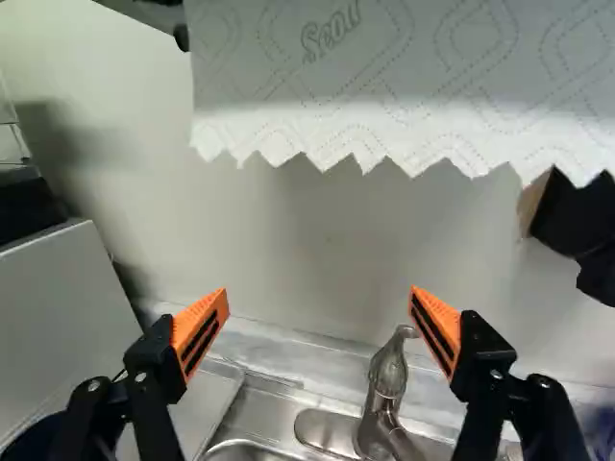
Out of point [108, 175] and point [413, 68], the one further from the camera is point [108, 175].
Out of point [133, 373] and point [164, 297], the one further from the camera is point [164, 297].
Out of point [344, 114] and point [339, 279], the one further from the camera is point [339, 279].
